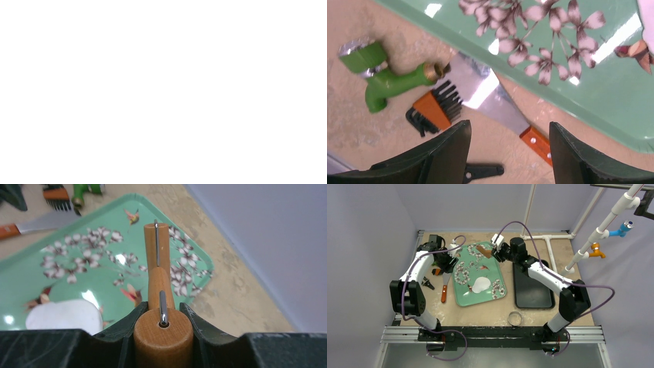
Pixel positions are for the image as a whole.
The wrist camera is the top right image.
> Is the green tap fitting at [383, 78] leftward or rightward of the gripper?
left
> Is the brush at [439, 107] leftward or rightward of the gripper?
left
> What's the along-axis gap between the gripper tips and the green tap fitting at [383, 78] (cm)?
8.8
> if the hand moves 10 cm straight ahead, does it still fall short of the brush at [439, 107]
no
